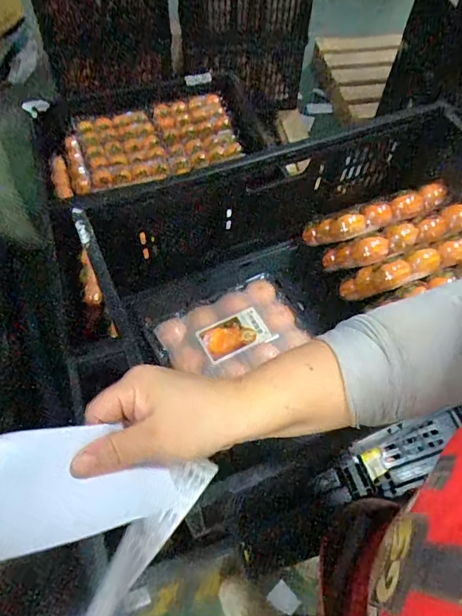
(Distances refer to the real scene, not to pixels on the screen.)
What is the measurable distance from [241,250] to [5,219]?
3.440 ft

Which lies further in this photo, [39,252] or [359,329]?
[39,252]

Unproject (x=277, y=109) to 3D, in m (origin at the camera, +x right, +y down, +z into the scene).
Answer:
(0.233, -0.998, 2.221)

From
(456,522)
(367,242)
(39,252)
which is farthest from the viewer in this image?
(39,252)

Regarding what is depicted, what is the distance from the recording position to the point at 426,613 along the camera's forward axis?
20.9cm

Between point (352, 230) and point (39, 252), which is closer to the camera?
point (352, 230)

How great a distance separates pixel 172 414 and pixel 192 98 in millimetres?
1305

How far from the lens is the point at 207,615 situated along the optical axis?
1.118 metres

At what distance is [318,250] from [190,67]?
3.074 feet

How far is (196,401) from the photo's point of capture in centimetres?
29.6

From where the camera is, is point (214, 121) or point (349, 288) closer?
point (349, 288)

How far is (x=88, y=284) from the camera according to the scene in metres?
0.846

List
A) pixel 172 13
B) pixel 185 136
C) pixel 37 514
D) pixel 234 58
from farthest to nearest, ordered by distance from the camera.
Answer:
pixel 234 58, pixel 172 13, pixel 185 136, pixel 37 514

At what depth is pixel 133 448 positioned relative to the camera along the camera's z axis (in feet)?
0.947

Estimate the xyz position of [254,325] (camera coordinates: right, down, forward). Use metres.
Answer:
(0.036, 0.026, 0.669)

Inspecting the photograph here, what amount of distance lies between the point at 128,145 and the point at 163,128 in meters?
0.121

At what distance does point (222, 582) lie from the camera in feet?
3.685

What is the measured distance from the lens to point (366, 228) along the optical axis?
2.215 ft

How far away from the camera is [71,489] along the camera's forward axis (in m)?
0.278

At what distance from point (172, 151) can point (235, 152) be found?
188mm

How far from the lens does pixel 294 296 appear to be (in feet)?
2.507

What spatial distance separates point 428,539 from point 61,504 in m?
0.214

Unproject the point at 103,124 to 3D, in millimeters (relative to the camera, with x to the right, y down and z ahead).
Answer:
(-378, -544, 1306)
